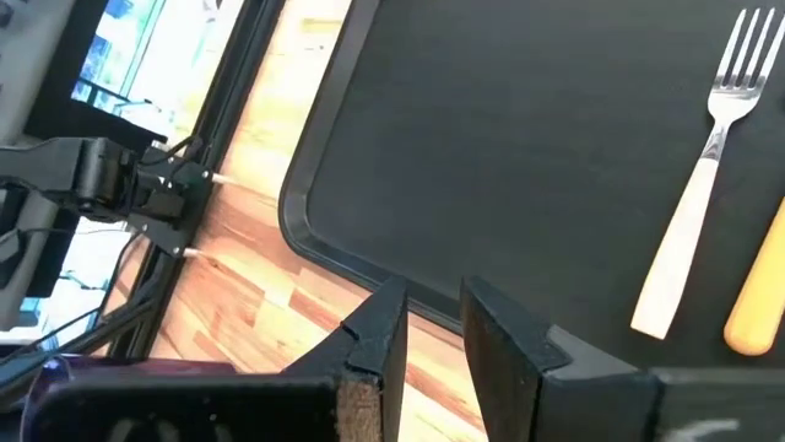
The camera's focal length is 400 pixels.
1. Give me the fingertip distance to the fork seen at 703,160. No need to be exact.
0.23 m from the fingertips.
